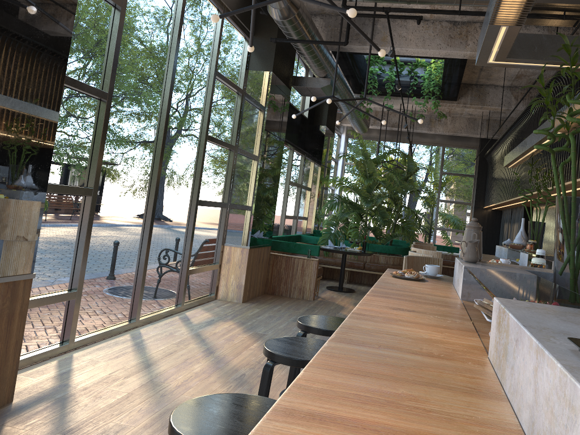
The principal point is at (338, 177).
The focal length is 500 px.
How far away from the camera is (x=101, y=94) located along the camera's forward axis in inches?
164

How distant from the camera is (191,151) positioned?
5960 millimetres

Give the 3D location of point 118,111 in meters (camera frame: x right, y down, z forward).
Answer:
(-1.97, -0.59, 4.51)

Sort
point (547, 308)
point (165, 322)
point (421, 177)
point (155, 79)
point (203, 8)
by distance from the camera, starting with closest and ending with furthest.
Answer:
point (547, 308) < point (155, 79) < point (165, 322) < point (203, 8) < point (421, 177)

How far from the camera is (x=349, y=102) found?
32.6ft

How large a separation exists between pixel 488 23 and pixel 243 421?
1926 mm

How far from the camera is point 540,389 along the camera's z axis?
2.43ft

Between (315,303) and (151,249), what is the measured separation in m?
2.99

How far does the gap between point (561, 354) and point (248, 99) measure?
22.3 feet

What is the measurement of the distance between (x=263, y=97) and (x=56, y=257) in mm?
3846

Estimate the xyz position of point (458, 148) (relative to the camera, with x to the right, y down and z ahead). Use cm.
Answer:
(354, -84, 1475)

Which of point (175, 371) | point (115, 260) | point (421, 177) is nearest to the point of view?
point (175, 371)

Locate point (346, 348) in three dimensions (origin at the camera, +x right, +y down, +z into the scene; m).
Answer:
(0.02, 0.41, 1.19)

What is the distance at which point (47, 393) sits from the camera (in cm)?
324

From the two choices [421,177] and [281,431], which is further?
[421,177]

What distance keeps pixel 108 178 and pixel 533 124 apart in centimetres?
665

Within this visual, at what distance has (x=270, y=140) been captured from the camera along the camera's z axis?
741cm

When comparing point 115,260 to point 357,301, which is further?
point 357,301

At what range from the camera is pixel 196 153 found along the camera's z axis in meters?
6.08

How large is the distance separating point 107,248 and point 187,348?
1.16m

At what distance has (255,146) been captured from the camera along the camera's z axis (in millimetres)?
7116

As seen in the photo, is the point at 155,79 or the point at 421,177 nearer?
the point at 155,79

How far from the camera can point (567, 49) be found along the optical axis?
7.46ft
